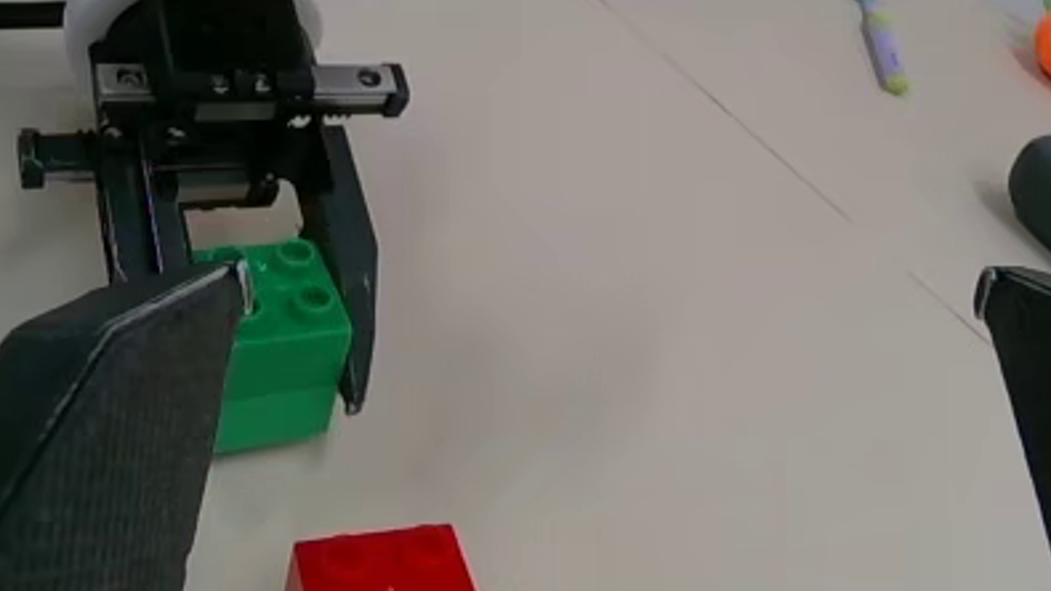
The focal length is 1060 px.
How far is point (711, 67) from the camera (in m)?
0.55
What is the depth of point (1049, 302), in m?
0.09
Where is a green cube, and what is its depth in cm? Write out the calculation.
Location: (294, 336)
Edge pixels: (269, 245), (288, 444)
Size in the image = sqrt((288 - 269)^2 + (444 - 245)^2) = 200 px
Real size: about 4.8 cm
Distance = focal length * real size / size in the image = 1060 * 4.8 / 200 = 25.4 cm
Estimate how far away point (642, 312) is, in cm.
34.6
